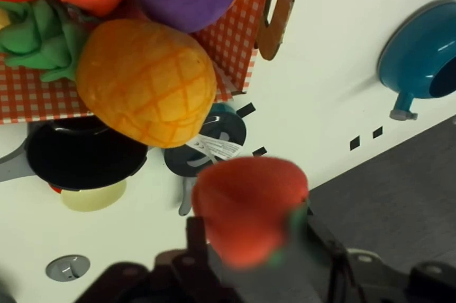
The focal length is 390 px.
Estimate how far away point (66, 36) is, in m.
0.274
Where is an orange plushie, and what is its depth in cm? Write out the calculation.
Location: (146, 73)
Edge pixels: (81, 54), (210, 107)
Size in pixels = √((210 − 81)² + (107 − 54)²) = 139 px
Real size ≈ 9.4 cm
Distance = focal length × real size / size in pixels = 390 × 9.4 / 139 = 26.4 cm
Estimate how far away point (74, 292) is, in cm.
75.3
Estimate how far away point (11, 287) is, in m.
0.663
